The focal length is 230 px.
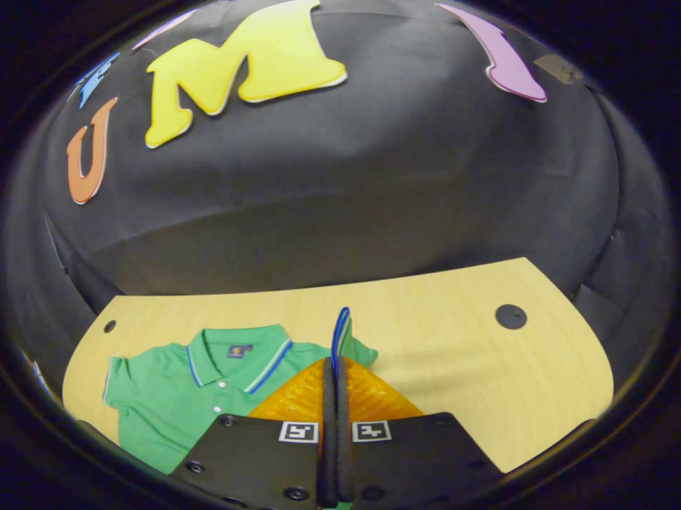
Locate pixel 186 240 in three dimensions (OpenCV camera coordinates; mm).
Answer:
(-272, -31, 335)

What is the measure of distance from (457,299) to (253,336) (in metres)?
0.31

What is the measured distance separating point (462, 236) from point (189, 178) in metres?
0.45

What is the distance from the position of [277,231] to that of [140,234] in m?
0.31

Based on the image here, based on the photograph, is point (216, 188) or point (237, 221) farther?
point (237, 221)

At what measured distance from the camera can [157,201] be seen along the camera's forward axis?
292 mm

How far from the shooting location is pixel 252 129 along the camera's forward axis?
0.24 m

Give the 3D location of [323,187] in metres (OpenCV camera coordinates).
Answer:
(-0.022, -0.103, 0.292)

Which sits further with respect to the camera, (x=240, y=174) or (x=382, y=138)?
(x=240, y=174)

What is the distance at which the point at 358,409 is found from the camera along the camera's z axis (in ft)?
0.25

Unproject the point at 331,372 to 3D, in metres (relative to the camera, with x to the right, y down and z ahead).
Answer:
(-0.004, 0.074, 0.111)

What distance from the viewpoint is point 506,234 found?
1.094 feet

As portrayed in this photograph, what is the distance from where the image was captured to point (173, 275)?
383mm

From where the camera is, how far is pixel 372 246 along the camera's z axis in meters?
0.35

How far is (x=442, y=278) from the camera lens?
1.190 ft

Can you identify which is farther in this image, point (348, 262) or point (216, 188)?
point (348, 262)

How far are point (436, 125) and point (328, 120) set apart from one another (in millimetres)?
143

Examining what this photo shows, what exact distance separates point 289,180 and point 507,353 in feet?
1.27

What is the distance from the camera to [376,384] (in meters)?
0.10

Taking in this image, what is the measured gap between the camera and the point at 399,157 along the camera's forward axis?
26.6 centimetres

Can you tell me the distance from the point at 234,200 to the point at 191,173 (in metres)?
0.09
